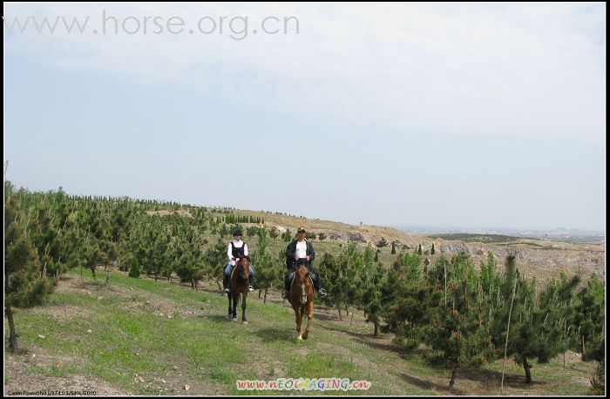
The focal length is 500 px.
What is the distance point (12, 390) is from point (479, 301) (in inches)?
499

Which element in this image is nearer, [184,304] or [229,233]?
[184,304]

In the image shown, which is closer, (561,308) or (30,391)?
(30,391)

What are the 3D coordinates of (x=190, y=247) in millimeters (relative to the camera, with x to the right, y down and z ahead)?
(-9296, 3923, 40344)

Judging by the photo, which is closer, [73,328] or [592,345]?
[73,328]

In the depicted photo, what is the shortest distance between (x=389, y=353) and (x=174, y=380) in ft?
42.2

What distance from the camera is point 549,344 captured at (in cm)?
1852

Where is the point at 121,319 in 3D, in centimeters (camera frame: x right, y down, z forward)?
(-590, 385, 1598)

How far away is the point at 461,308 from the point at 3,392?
11843 mm

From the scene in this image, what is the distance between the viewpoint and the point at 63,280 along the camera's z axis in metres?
23.9

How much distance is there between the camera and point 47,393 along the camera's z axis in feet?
27.8

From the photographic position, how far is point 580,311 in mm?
27297

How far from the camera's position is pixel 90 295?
20.0 m

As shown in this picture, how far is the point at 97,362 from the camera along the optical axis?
1112 centimetres

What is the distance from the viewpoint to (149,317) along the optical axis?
17.3m

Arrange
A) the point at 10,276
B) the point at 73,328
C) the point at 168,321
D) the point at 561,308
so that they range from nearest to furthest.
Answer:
the point at 10,276 → the point at 73,328 → the point at 168,321 → the point at 561,308

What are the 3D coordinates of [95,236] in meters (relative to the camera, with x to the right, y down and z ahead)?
(-10.61, 1.87, 25.17)

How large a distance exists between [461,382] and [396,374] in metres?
3.23

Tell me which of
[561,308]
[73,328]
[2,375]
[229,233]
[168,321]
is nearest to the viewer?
[2,375]

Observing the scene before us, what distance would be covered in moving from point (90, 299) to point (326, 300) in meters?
15.5

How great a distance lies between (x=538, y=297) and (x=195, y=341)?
14.0 metres

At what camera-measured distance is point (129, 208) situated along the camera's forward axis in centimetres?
2648

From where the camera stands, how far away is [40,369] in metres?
9.74
